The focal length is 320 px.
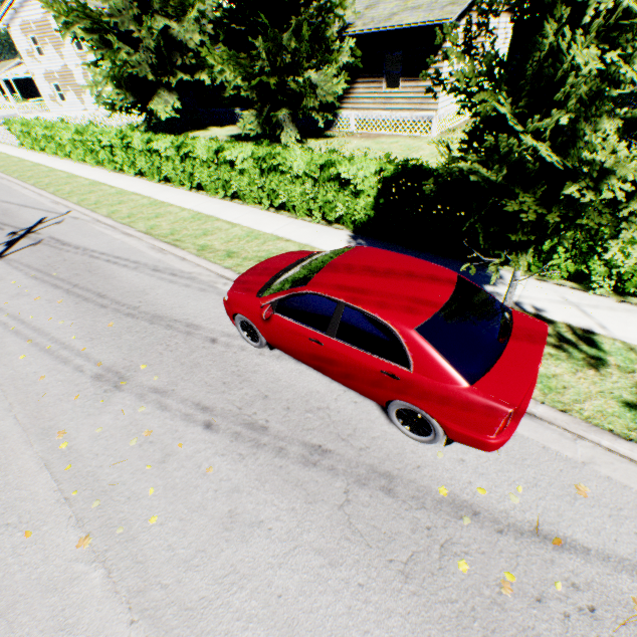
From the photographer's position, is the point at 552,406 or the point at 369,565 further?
the point at 552,406

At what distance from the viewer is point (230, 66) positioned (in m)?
14.6

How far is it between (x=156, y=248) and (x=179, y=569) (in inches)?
318

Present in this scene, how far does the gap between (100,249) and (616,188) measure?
11134 millimetres

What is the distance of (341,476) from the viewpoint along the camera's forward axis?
3854mm

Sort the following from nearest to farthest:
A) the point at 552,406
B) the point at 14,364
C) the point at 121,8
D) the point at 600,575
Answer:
the point at 600,575
the point at 552,406
the point at 14,364
the point at 121,8

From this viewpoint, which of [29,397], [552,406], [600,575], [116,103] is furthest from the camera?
[116,103]

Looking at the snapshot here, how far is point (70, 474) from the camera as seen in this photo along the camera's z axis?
4.13 m

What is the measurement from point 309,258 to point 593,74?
396 cm

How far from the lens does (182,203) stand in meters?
11.6

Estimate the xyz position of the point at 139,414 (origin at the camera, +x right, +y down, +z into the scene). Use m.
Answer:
(-2.67, 1.43, 4.77)

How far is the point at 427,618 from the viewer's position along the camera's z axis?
112 inches

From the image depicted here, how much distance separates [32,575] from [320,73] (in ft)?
62.5

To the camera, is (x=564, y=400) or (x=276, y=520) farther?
(x=564, y=400)

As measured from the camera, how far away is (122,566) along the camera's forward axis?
10.9 feet

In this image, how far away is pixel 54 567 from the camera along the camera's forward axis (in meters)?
3.36

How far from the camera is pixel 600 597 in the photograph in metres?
2.88

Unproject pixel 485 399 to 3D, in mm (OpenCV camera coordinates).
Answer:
(1683, 814, 3234)

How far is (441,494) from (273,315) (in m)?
3.08

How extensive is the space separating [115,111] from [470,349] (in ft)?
96.0

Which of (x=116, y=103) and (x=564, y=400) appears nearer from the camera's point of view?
(x=564, y=400)

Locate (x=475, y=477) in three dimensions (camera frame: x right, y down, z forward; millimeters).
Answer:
(1828, 1852, 3735)

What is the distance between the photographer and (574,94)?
2702 millimetres
